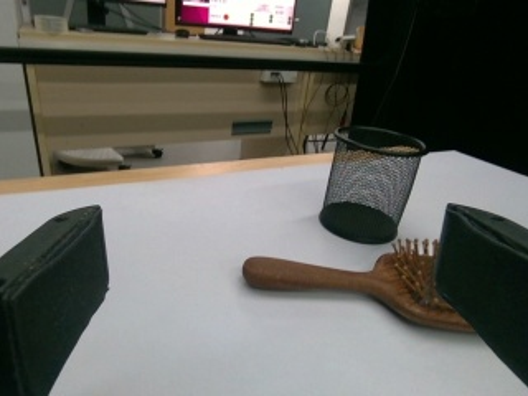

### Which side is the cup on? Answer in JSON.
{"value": "right"}

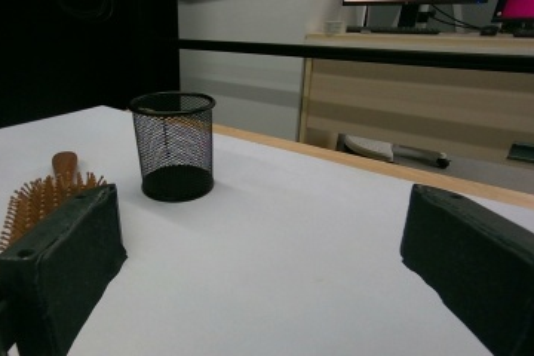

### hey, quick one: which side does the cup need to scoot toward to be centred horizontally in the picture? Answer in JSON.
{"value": "right"}

